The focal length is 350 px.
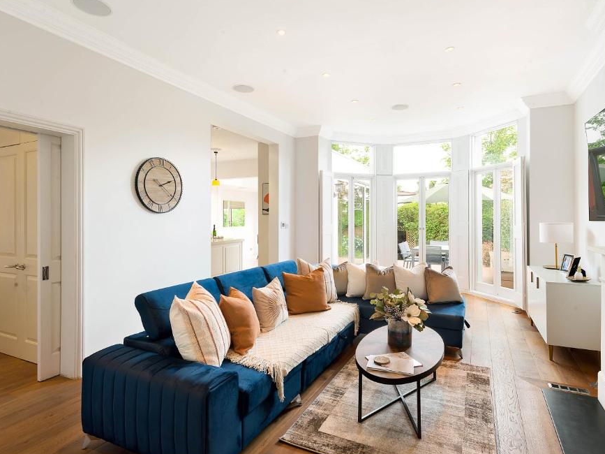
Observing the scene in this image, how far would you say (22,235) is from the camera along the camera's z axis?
347 cm

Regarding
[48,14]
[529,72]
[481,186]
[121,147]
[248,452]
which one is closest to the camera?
[248,452]

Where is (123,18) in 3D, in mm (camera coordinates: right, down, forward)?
(-1415, -1644, 2831)

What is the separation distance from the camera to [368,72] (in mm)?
3887

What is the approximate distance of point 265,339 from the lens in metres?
2.69

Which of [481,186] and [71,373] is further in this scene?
[481,186]

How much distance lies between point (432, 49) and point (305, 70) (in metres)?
1.29

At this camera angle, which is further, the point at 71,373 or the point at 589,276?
the point at 589,276

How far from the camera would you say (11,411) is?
2.53 m

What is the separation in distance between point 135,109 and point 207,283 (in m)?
1.89

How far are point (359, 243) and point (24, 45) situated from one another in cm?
549

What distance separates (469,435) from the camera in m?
2.17

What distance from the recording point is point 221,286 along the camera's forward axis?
9.53ft

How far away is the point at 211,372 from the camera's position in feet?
6.30

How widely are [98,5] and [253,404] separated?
2995mm

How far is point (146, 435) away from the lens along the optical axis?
1.87 m

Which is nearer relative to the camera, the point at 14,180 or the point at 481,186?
the point at 14,180

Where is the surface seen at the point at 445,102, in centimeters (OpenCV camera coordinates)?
(197, -171, 485)

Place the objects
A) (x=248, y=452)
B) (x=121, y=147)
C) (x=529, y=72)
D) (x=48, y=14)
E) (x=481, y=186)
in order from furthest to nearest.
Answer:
(x=481, y=186) > (x=529, y=72) > (x=121, y=147) > (x=48, y=14) > (x=248, y=452)

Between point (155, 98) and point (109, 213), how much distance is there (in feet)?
4.21

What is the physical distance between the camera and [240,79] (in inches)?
159

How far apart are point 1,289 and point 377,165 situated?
5856 mm

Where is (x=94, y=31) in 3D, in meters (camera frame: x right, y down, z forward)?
(-1.72, -1.62, 2.98)
